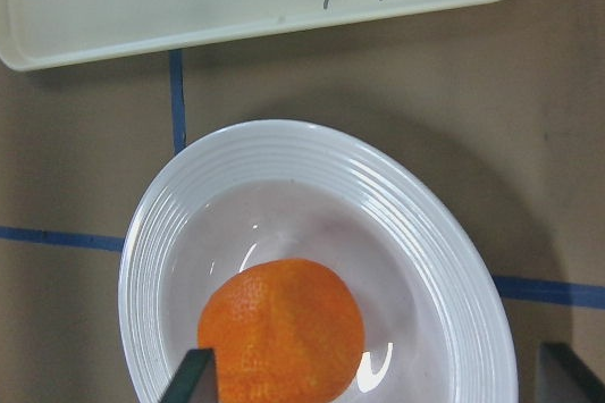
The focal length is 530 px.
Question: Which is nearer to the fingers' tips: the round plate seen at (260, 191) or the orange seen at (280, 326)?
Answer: That would be the orange.

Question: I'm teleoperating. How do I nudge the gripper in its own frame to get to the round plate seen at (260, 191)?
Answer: Shift 5.0 cm to the left, 3.4 cm up and 10.9 cm forward.

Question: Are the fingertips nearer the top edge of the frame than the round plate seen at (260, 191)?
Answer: No.

